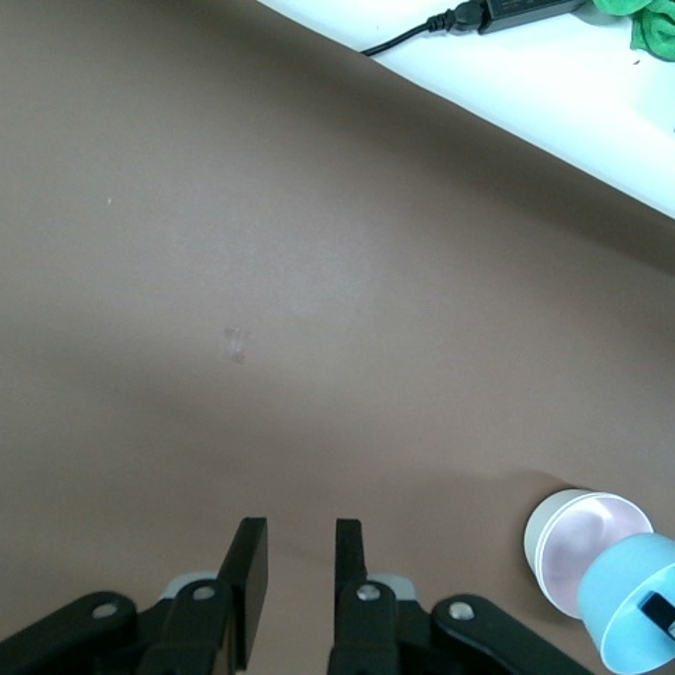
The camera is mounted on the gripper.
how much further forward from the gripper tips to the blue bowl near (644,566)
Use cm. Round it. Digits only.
26
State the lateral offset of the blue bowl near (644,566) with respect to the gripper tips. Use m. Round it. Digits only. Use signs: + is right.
0.26
